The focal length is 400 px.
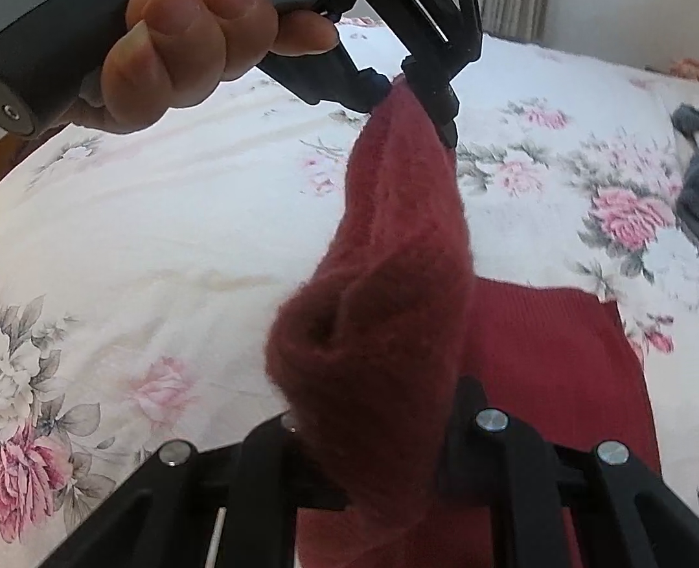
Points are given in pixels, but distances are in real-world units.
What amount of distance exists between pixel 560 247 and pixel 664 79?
1055 mm

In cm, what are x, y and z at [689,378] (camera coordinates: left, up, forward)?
(-32.7, -10.3, 27.7)

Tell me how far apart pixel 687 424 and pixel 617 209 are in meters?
0.328

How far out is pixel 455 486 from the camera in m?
0.069

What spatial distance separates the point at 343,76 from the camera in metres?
0.187

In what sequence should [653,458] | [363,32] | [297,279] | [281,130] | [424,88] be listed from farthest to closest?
[363,32] → [281,130] → [297,279] → [653,458] → [424,88]

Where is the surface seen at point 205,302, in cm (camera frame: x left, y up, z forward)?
(14.4, -2.0, 38.0)

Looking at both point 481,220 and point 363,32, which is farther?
point 363,32

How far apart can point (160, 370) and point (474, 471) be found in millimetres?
315

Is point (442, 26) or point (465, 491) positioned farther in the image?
point (442, 26)

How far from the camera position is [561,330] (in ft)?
1.097

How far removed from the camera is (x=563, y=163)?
547 mm

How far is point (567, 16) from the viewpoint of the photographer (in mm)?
1190

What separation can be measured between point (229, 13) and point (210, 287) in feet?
1.102

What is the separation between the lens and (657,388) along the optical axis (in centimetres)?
28.0

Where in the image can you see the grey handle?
(67, 19)

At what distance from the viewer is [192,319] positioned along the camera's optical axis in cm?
36.3

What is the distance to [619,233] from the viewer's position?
429 mm
